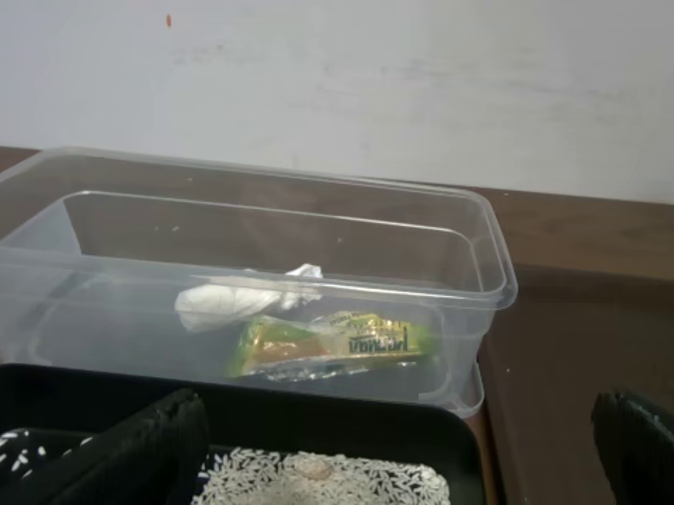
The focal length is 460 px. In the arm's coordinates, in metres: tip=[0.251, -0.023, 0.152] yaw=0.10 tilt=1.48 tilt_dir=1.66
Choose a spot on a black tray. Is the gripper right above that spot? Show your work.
Black tray: pixel (10, 397)
Where the gripper would land: below the image
Error right in the image ≈ -0.187 m
Error up in the image ≈ 0.099 m
Image right, in the arm's axes = (cos(yaw), sin(yaw)) = (cos(0.10), sin(0.10)) = (0.995, 0.100)
Image up, in the arm's axes = (-sin(yaw), cos(yaw)) = (-0.100, 0.995)
Move = error right · image right + error up · image up = -0.187 · (0.995, 0.100) + 0.099 · (-0.100, 0.995) = (-0.196, 0.080) m
Target = tip + move = (0.251, -0.023) + (-0.196, 0.080) = (0.055, 0.057) m
Distance to move = √((-0.196)² + 0.080²) = 0.212 m
Lined up (within 0.02 m)? 0.212 ≥ 0.02, so no
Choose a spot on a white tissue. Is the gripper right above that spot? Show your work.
White tissue: pixel (214, 306)
Where the gripper would land: below the image
Error right in the image ≈ -0.090 m
Error up in the image ≈ 0.135 m
Image right, in the arm's axes = (cos(yaw), sin(yaw)) = (cos(0.10), sin(0.10)) = (0.995, 0.100)
Image up, in the arm's axes = (-sin(yaw), cos(yaw)) = (-0.100, 0.995)
Move = error right · image right + error up · image up = -0.090 · (0.995, 0.100) + 0.135 · (-0.100, 0.995) = (-0.103, 0.125) m
Target = tip + move = (0.251, -0.023) + (-0.103, 0.125) = (0.148, 0.102) m
Distance to move = √((-0.103)² + 0.125²) = 0.162 m
Lined up (within 0.02 m)? 0.162 ≥ 0.02, so no
